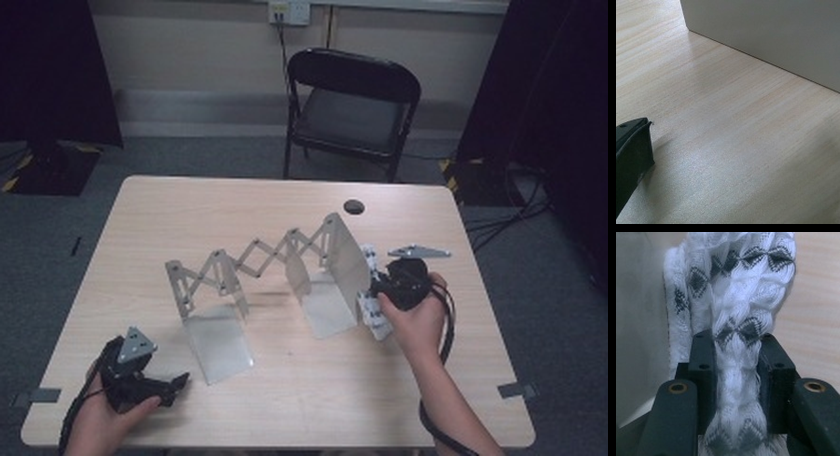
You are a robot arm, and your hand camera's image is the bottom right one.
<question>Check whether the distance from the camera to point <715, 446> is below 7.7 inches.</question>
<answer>yes</answer>
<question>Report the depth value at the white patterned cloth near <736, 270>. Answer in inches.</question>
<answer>3.8 inches</answer>
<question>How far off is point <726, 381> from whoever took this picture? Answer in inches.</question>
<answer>3.3 inches</answer>
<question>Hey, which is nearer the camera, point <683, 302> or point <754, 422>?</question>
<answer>point <754, 422></answer>
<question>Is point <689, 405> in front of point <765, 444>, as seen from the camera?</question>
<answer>yes</answer>
